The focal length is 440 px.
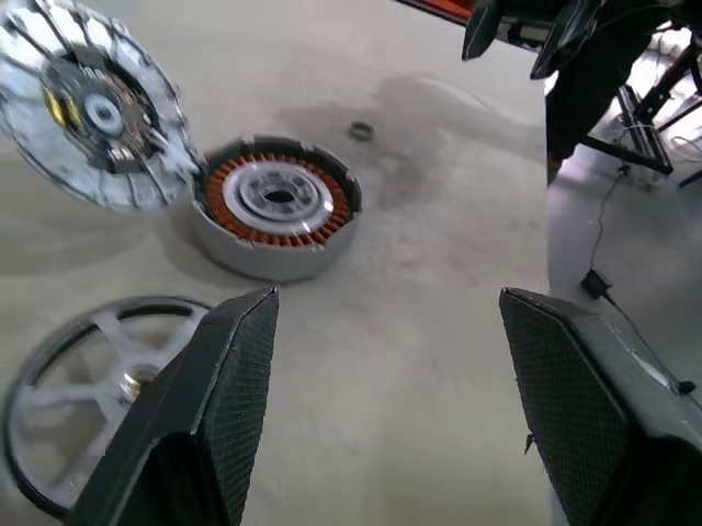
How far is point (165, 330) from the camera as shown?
0.19m

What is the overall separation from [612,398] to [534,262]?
0.24 metres

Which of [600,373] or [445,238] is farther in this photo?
[445,238]

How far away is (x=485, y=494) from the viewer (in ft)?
0.58

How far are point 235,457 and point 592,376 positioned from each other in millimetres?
58

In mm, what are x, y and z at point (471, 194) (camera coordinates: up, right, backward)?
(54, 94, -319)

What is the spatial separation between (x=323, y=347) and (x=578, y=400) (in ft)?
0.48

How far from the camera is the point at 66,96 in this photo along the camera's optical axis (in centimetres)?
17.4

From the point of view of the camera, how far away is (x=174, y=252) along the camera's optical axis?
22.1 centimetres

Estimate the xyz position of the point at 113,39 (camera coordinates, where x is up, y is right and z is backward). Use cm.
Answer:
(10.5, -10.6, -19.5)

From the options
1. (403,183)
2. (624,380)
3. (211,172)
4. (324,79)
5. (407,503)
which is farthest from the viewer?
(324,79)

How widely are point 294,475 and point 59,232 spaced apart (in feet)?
0.54

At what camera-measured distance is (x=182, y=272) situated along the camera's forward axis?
0.21 meters

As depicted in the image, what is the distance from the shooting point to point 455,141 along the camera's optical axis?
36.6 centimetres

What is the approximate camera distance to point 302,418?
0.589 ft

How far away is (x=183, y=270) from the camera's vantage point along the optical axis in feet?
0.70

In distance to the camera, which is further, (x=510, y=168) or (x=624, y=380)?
(x=510, y=168)

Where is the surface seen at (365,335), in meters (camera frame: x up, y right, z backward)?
(-0.035, 0.011, -0.215)

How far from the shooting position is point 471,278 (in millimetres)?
261

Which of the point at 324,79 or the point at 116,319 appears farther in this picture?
the point at 324,79

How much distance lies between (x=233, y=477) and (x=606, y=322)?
6.9cm

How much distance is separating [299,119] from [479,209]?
0.15m

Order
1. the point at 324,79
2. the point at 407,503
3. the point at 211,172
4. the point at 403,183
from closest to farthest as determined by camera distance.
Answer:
1. the point at 407,503
2. the point at 211,172
3. the point at 403,183
4. the point at 324,79
